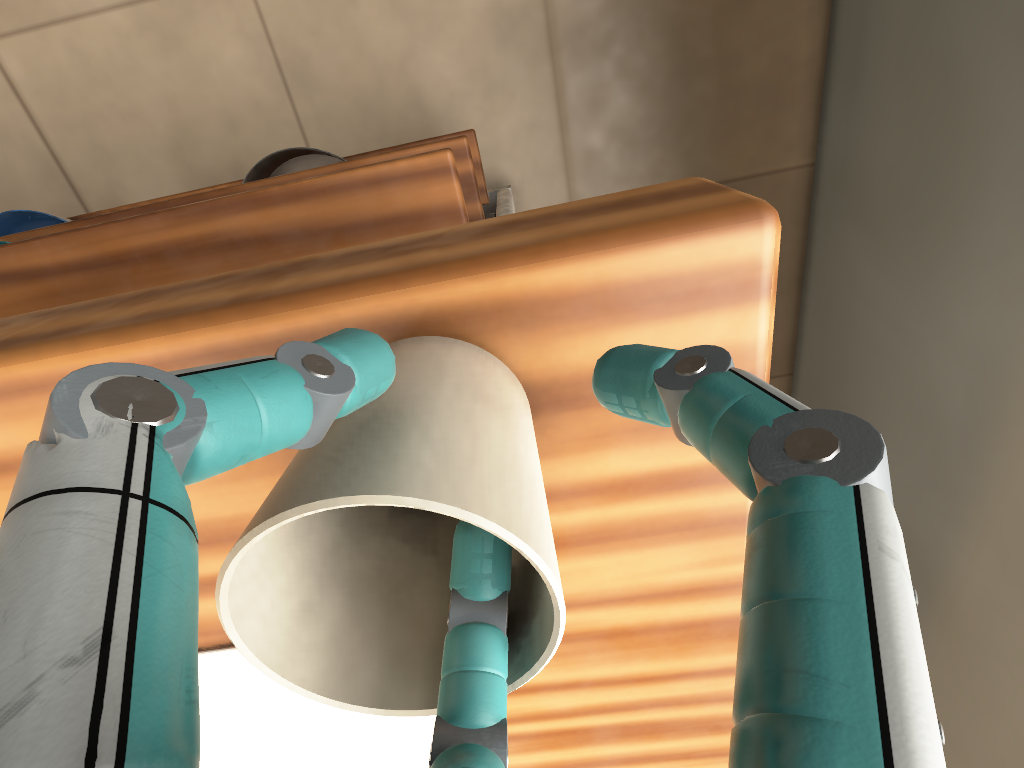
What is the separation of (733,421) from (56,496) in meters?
0.094

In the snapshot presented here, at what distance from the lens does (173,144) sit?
0.968 m

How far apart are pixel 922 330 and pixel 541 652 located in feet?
3.129

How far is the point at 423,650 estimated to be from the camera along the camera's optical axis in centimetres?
15.4

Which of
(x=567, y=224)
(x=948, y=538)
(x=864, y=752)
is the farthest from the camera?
(x=948, y=538)

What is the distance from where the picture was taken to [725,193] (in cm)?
18.2

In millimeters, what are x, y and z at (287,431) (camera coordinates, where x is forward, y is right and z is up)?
(89, -41, -9)

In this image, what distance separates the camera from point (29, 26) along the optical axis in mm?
872

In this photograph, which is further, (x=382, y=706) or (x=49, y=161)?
(x=49, y=161)

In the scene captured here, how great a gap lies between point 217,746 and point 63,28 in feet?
3.931

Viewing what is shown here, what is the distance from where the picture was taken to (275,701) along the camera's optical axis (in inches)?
11.44

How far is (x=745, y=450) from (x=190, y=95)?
1.202m

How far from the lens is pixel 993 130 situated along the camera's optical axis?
624mm

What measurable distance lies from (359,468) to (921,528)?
1118 millimetres

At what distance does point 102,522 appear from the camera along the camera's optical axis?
5.4 cm

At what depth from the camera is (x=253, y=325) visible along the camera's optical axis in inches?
7.00

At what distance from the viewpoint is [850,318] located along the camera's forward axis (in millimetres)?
978

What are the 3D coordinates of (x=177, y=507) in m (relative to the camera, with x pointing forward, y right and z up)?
(0.061, -0.042, -0.015)

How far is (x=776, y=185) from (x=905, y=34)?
314mm

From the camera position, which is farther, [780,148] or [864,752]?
[780,148]

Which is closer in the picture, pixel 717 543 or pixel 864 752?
pixel 864 752

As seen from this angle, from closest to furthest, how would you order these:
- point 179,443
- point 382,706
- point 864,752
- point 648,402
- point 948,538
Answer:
point 864,752 < point 179,443 < point 648,402 < point 382,706 < point 948,538

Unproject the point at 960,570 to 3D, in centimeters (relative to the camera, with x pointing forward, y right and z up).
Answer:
(80.7, 73.9, -30.7)
